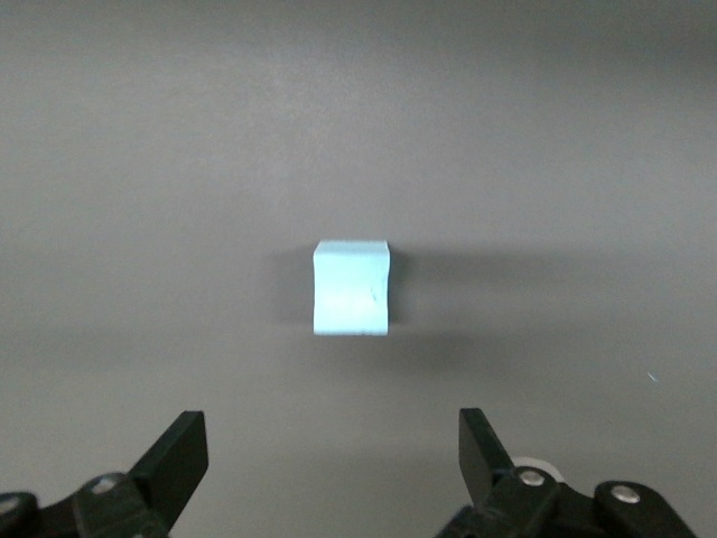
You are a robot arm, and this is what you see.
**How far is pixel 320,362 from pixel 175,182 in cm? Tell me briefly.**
Estimated: 20.4 cm.

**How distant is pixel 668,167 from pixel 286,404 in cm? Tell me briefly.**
I'd say 39.5 cm.

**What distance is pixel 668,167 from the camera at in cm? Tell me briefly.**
36.0 cm from the camera.

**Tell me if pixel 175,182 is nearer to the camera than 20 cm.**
no

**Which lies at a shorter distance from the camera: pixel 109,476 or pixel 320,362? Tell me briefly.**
Pretty sure it's pixel 109,476.

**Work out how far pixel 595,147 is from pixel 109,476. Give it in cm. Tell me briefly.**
Roughly 39.0 cm.

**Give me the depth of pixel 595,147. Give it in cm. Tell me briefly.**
Its depth is about 35.7 cm.

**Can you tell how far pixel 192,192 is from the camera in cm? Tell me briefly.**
Depth: 37.0 cm.

